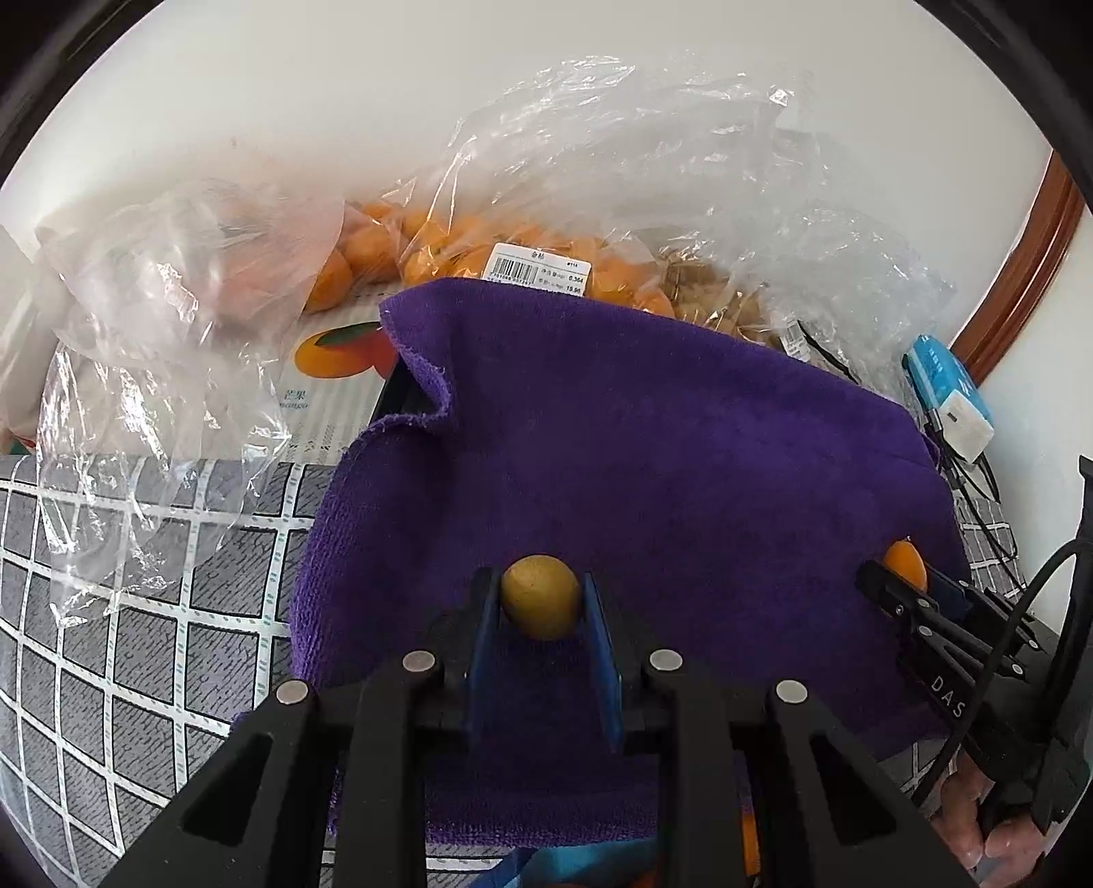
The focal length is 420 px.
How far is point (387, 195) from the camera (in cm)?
20.9
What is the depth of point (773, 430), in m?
0.212
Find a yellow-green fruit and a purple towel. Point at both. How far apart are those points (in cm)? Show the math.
Yellow-green fruit: pixel (540, 590), depth ≈ 11.4 cm
Purple towel: pixel (703, 470), depth ≈ 18.4 cm
Offset across the image ≈ 8.3 cm
Depth offset = 18.4 - 11.4 = 7.0 cm
Distance = √(offset across the image² + depth offset²) = √(8.3² + 7.0²) = 10.9 cm
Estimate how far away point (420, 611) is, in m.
0.123
